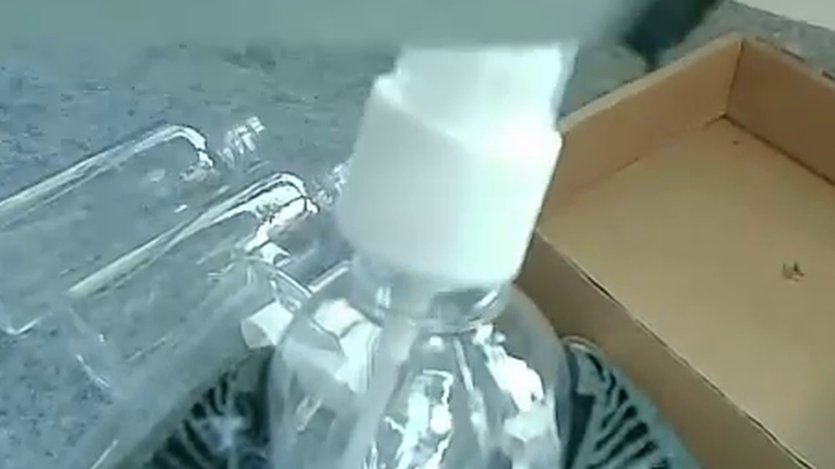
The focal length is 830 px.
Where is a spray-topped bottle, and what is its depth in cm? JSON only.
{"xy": [420, 388], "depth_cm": 10.5}
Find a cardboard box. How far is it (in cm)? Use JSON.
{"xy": [789, 263], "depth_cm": 31.4}
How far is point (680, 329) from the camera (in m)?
0.29
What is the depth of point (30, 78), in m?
0.37
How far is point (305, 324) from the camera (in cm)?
11.2
